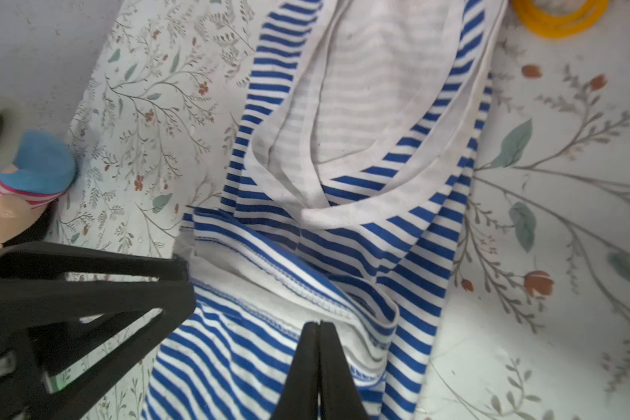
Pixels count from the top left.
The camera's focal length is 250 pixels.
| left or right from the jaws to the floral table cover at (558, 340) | right |
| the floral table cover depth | 11.5 cm |
